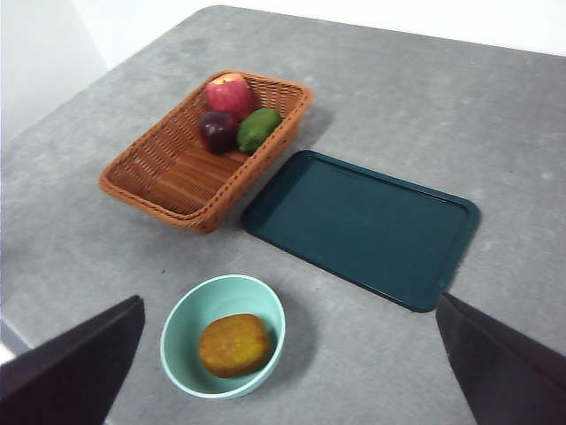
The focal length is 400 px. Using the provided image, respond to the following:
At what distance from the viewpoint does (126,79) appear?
2.707 feet

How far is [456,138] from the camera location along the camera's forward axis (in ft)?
1.859

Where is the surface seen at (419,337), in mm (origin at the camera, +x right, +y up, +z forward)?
(129, -126, 400)

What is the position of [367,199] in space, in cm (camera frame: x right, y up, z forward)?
(10.1, 1.5, 51.8)

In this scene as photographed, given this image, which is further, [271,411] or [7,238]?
[7,238]

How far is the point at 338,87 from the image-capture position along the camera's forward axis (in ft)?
2.267

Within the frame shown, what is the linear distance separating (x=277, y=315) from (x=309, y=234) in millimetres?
128

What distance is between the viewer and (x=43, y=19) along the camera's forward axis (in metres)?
1.209

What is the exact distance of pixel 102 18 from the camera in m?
1.250

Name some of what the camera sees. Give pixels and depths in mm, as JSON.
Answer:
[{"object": "plate", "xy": [363, 226], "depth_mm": 492}, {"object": "yellow-brown fruit", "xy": [234, 343], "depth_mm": 381}, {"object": "red apple", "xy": [231, 93], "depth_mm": 602}, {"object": "bowl", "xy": [178, 332], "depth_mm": 404}, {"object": "green fruit", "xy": [257, 130], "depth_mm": 558}, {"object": "dark purple fruit", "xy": [217, 130], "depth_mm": 570}]

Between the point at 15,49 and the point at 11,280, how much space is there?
0.978 meters

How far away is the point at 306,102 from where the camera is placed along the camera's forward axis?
1.880 feet

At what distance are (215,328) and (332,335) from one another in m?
0.121

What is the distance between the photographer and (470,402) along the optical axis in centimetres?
10.4

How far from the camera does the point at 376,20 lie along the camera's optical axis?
2.588 ft

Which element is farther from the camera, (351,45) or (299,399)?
(351,45)

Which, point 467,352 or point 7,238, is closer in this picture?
point 467,352

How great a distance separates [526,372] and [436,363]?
0.333 m
